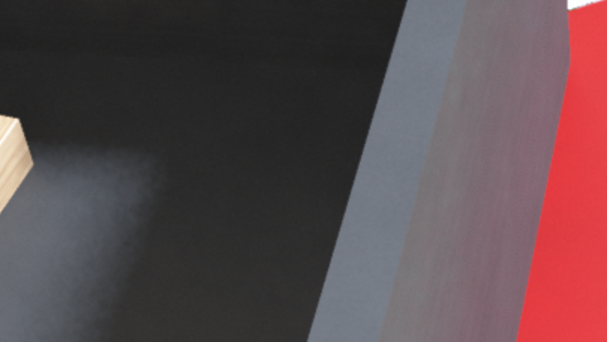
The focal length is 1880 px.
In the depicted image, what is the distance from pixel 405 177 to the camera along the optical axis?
1.046 ft

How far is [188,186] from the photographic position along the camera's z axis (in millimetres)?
493

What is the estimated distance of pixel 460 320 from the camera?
1.206 ft

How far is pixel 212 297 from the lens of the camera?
0.464m

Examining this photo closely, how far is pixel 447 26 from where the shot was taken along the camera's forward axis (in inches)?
13.59

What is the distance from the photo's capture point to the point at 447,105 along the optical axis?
1.109 feet

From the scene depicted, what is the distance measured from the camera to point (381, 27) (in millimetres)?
504
